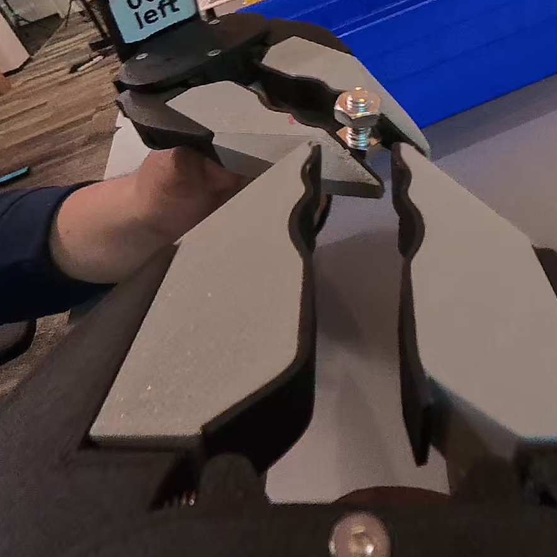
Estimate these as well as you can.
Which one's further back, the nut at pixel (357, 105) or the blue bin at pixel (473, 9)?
The farther one is the blue bin.
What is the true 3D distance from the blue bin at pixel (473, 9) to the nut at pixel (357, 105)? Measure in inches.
Around 10.3 in, point to point.
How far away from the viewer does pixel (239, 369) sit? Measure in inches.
Roughly 3.0 in from the viewpoint.
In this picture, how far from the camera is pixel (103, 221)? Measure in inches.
13.5 in or so.
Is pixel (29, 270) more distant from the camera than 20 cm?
Yep
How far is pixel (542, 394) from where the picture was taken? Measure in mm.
Estimated at 67 mm.
